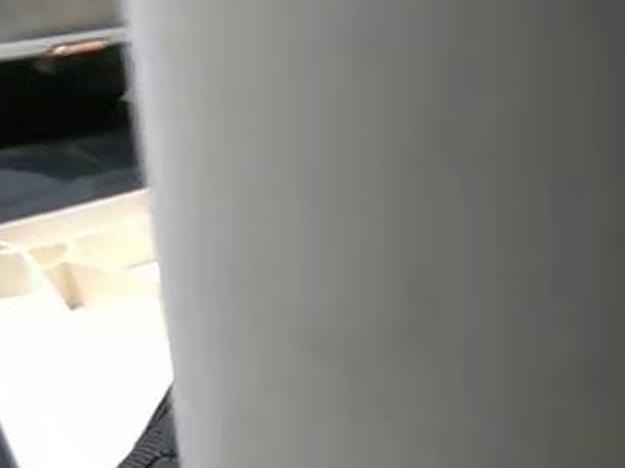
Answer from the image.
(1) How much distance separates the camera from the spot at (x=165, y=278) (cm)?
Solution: Approximately 5.3 cm
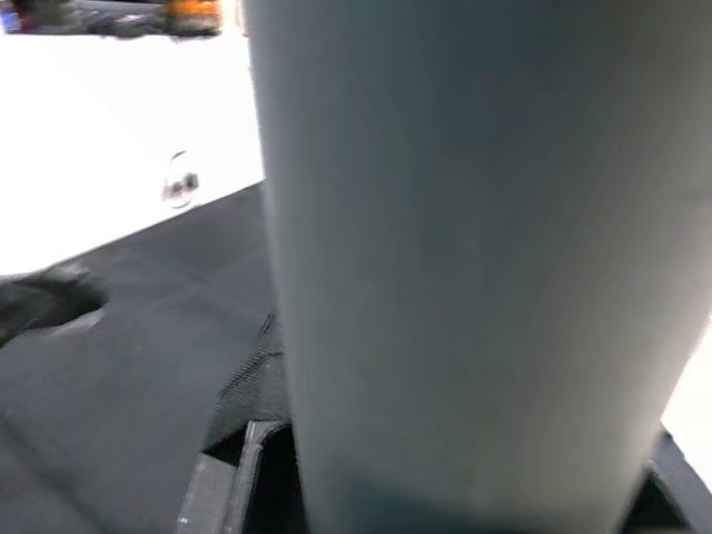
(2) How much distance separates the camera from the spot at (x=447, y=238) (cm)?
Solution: Approximately 4.1 cm
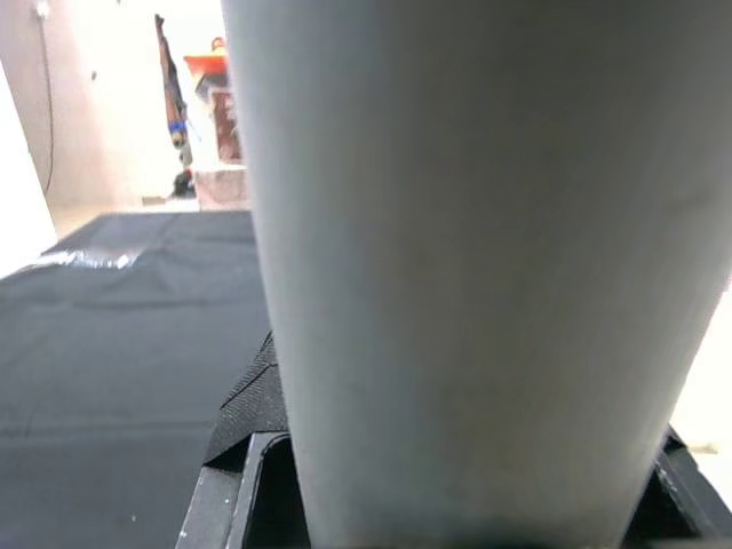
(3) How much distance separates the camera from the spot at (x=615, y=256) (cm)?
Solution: Approximately 4.1 cm
